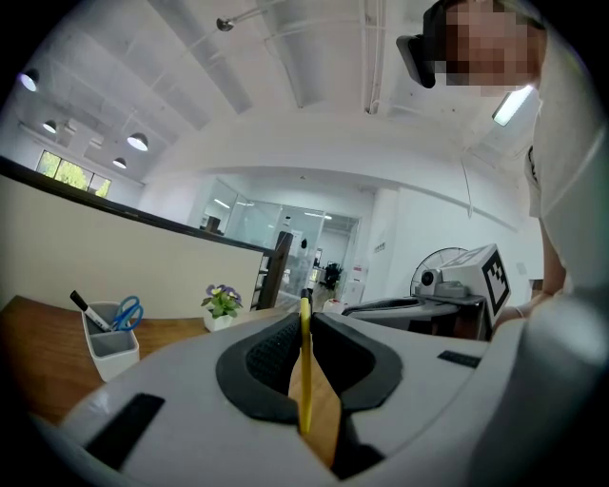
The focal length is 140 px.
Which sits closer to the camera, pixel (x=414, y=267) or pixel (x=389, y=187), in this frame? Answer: pixel (x=414, y=267)
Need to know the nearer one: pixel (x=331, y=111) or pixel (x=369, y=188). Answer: pixel (x=331, y=111)
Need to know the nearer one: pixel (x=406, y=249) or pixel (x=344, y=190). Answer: pixel (x=406, y=249)
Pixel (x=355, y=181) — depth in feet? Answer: 5.7 ft
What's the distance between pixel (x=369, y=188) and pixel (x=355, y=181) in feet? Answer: 6.3 ft
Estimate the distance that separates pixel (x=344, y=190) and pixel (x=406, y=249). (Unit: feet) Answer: 8.5 ft
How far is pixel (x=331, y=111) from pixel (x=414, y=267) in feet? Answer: 8.4 ft
